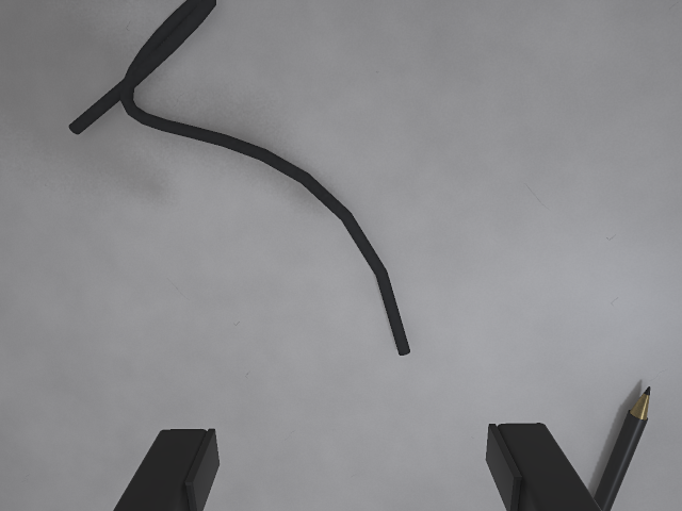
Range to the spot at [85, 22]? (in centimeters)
22.3 cm.

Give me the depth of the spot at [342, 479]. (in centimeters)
25.3 cm.

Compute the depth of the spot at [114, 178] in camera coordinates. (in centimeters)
23.8 cm.

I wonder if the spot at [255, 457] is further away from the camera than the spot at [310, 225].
Yes.

